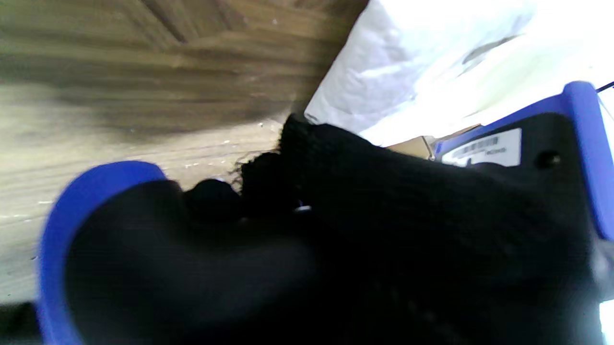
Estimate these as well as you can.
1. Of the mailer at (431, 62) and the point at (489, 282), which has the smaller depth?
the point at (489, 282)
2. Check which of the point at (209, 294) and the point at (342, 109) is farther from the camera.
the point at (342, 109)
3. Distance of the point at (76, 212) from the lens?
2.5 in
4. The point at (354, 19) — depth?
3.1 in
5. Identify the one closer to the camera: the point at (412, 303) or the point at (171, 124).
the point at (412, 303)
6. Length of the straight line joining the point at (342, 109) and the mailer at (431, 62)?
1.3 in
